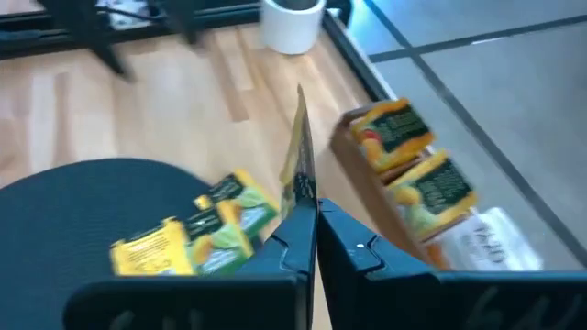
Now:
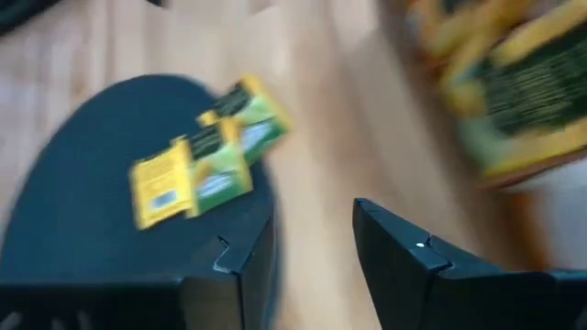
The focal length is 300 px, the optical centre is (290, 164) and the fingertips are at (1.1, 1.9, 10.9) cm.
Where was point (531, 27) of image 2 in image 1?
[423, 164]
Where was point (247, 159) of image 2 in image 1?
[248, 237]
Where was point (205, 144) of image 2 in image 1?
[204, 224]
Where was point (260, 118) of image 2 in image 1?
[254, 203]
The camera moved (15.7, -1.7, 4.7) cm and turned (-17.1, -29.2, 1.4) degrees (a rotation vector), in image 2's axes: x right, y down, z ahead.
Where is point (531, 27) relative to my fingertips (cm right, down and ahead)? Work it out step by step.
Match in image 1: (423, 164)
Lens distortion: small
Corrected for the turn = (423, 164) rotated by (17.1, 29.2, -1.4) degrees = (711, 35)
Shift in x = 711 − 531 = 180 px
Pixels from centre = 711 − 290 = 421 px
Depth = (focal length × move right − pixels from centre × move ahead) / shift = (300 × 15.7 − 421 × 4.7) / 180 = (4710 − 1978.7) / 180 = 2731.3 / 180 = 15.2 cm
Right of the camera ≈ 12.4 cm
Down from the camera ≈ -7.1 cm
From the fingertips = (right, down, depth) − fingertips = (12.4, -7.1, 15.2) − (1.1, 1.9, 10.9) = (11.3, -9.0, 4.3) cm
Would the fingertips close on that exact spot? no
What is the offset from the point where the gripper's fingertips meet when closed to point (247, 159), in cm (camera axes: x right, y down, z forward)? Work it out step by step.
Match in image 1: (248, 237)
Lens distortion: small
Corrected for the turn = (248, 237) rotated by (17.1, 29.2, -1.4) degrees = (408, 145)
Shift in x = 408 − 247 = 161 px
Pixels from centre = 408 − 290 = 118 px
Depth = (focal length × move right − pixels from centre × move ahead) / shift = (300 × 15.7 − 118 × 4.7) / 161 = (4710 − 554.6) / 161 = 4155.4 / 161 = 25.8 cm
Right of the camera = (x − centre x) × depth / focal length = (247 − 290) × 25.8 / 300 = -3.7 cm
Down from the camera = (y − centre y) × depth / focal length = (159 − 164) × 25.8 / 300 = -0.4 cm
From the fingertips = (right, down, depth) − fingertips = (-3.7, -0.4, 25.8) − (1.1, 1.9, 10.9) = (-4.8, -2.3, 14.9) cm
Would the fingertips close on that exact spot? no
